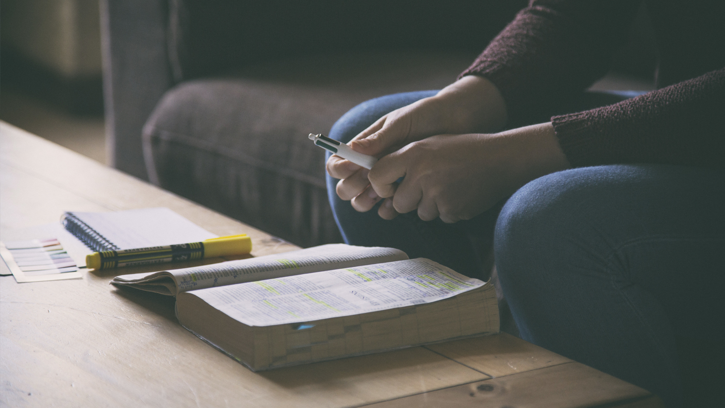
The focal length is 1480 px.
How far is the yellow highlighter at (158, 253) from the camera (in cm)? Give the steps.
Opposite edges: (85, 261), (252, 243)
True size ≈ 14.5 cm
Size in pixels = √((252 − 85)² + (261 − 243)²) = 168 px
Depth = focal length × true size ÷ size in pixels = 1480 × 14.5 ÷ 168 = 127.7 cm
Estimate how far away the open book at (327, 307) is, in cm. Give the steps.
Opposite edges: (112, 280), (497, 331)
True size ≈ 30.2 cm
Size in pixels = √((497 − 112)² + (331 − 280)²) = 388 px
Depth = focal length × true size ÷ size in pixels = 1480 × 30.2 ÷ 388 = 115.2 cm
